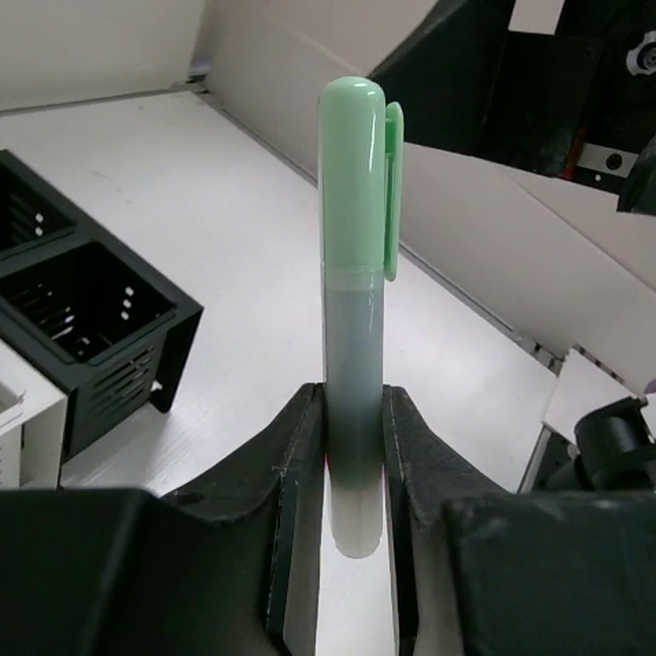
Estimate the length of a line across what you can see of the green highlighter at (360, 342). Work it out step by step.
Real size ≈ 11.6 cm
Endpoints: (360, 78), (360, 556)
Apparent size = 556 − 78 = 478 px
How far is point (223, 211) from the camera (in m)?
0.653
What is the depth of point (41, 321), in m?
0.365
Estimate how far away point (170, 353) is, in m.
0.390
